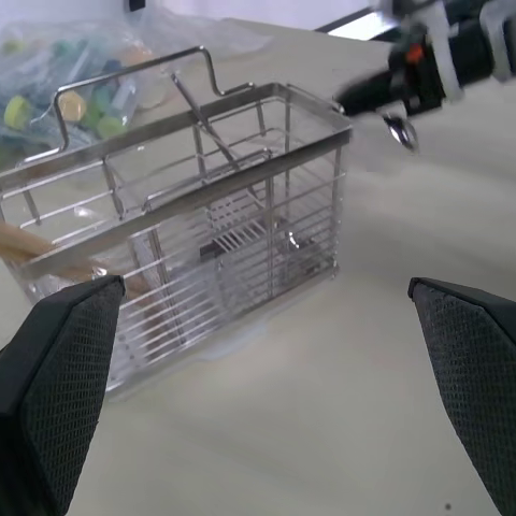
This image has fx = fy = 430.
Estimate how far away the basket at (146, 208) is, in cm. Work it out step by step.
Physical span: about 19.5 cm
Edges: (18, 280), (333, 106)
Span in the image = sqrt((333 - 18)^2 + (280 - 106)^2) = 360 px
Depth = focal length * physical span / span in the image = 430 * 19.5 / 360 = 23.3 cm
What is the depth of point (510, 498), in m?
0.07
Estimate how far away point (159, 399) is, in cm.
27.9
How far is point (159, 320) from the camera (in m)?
0.30
